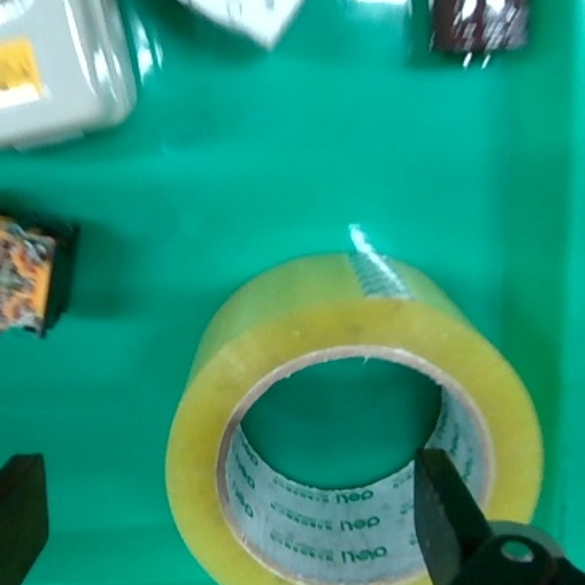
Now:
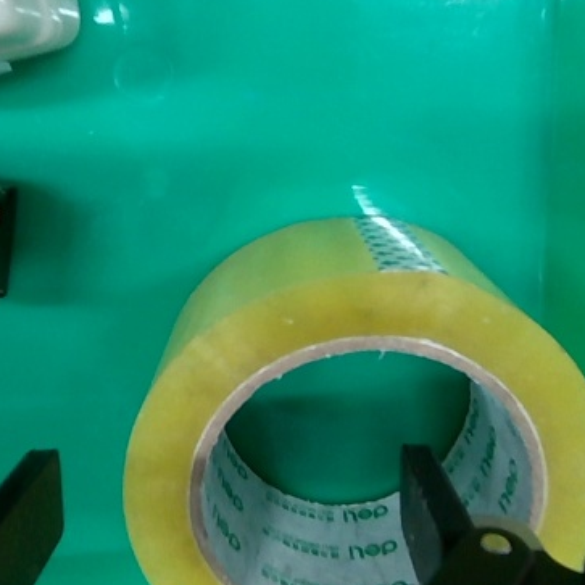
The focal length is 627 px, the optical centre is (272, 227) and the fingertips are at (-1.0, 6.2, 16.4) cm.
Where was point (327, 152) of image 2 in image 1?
[328, 200]
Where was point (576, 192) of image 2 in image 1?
[523, 234]
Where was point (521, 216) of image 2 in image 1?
[482, 252]
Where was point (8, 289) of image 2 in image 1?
[70, 305]
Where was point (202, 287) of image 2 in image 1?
[226, 306]
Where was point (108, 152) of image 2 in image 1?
[154, 198]
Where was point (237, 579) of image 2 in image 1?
[251, 537]
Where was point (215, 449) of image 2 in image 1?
[235, 436]
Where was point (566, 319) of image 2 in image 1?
[516, 332]
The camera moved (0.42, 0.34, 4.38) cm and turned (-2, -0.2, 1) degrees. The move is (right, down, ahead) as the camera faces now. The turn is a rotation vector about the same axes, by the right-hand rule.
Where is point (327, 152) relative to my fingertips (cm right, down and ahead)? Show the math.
Same point in image 1: (328, 200)
Lens distortion: small
With the camera's turn undone = (328, 200) rotated by (2, 0.2, -1) degrees = (330, 177)
Parallax in y = 177 - 152 = 25 px
Pixels from centre = 177 - 227 = -50 px
Depth = (focal length × move down - pixels from centre × move ahead) / parallax = (627 × 0.34 - (-50) × 4.38) / 25 = (213.18 - (-219)) / 25 = 432.18 / 25 = 17.3 cm
Right of the camera = (x - centre x) × depth / focal length = (327 - 272) × 17.3 / 627 = 1.5 cm
Down from the camera = (y - centre y) × depth / focal length = (152 - 227) × 17.3 / 627 = -2.1 cm
Offset = (right, down, depth) - fingertips = (1.5, -2.1, 17.3) - (-1.0, 6.2, 16.4) = (2.5, -8.3, 0.9) cm
Between the fingers? no
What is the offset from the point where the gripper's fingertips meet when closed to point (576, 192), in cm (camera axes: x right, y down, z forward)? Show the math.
Same point in image 1: (523, 234)
Lens distortion: small
With the camera's turn undone = (523, 234) rotated by (2, 0.2, -1) degrees = (526, 208)
Parallax in x = 526 - 576 = -50 px
Pixels from centre = 526 - 272 = 254 px
Depth = (focal length × move right - pixels from centre × move ahead) / parallax = (627 × 0.42 - 254 × 4.38) / (-50) = (263.34 - 1112.52) / (-50) = -849.18 / (-50) = 17.0 cm
Right of the camera = (x - centre x) × depth / focal length = (576 - 272) × 17.0 / 627 = 8.2 cm
Down from the camera = (y - centre y) × depth / focal length = (192 - 227) × 17.0 / 627 = -0.9 cm
Offset = (right, down, depth) - fingertips = (8.2, -0.9, 17.0) - (-1.0, 6.2, 16.4) = (9.2, -7.1, 0.6) cm
Between the fingers? no
